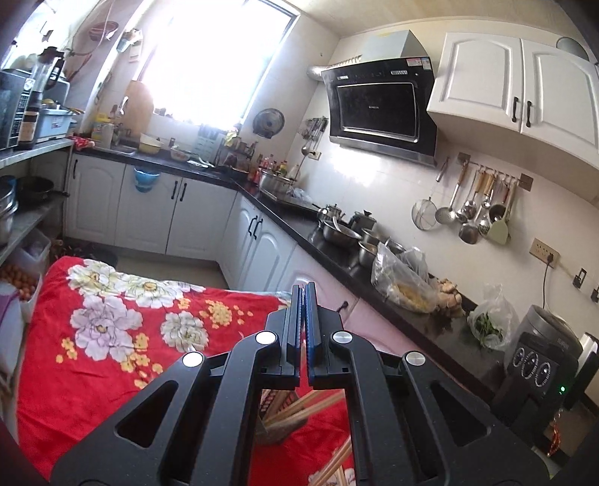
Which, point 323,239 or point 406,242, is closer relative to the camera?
point 323,239

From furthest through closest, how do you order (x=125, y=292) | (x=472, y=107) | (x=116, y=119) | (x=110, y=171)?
(x=116, y=119) > (x=110, y=171) > (x=472, y=107) > (x=125, y=292)

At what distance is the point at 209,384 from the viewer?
0.064 metres

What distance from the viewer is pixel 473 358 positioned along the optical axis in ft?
1.448

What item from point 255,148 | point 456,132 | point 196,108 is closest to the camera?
point 456,132

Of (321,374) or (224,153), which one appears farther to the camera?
(224,153)

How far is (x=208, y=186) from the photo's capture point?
4.846 feet

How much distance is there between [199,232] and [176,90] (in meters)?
1.306

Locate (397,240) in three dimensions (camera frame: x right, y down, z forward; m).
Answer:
(0.546, -0.014, 1.222)

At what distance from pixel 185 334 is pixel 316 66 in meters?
2.542

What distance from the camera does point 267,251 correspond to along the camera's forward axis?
119.6cm

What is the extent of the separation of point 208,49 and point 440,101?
1.980 metres

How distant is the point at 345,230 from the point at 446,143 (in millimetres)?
774

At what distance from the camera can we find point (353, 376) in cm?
6.1

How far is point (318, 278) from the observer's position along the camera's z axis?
33.98 inches

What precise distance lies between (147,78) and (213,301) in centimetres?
203.5

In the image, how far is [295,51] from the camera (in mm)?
1781

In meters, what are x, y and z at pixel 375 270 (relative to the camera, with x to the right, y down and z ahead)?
(0.228, 0.084, 0.672)

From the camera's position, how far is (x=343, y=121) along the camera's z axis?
151.1 centimetres

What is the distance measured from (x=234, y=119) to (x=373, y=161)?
1350 millimetres

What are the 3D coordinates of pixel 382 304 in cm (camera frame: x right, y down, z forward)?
(23.3, 17.4, 61.0)

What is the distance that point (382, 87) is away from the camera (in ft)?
3.425
